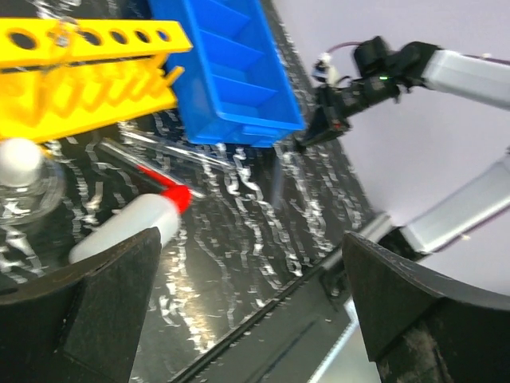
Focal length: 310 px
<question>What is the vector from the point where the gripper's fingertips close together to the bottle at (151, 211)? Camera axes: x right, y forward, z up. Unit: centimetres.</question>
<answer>(-11.1, 18.5, 0.1)</answer>
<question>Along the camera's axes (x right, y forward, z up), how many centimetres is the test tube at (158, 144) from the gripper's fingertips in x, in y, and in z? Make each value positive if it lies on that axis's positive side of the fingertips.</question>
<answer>(-13.3, 27.8, 8.9)</answer>
